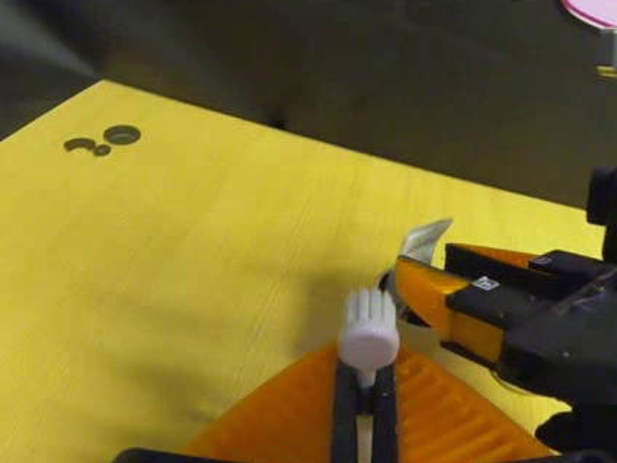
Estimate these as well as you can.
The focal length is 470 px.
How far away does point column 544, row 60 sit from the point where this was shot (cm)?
Close to 47.8 cm.
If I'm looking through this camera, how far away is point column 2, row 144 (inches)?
About 21.2 in from the camera.
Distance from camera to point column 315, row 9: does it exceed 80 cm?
no
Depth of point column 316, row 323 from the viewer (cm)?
It's 44.6 cm away.
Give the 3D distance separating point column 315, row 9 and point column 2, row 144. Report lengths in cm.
roughly 47.5 cm
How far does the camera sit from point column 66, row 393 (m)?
Somewhere near 0.331 m.
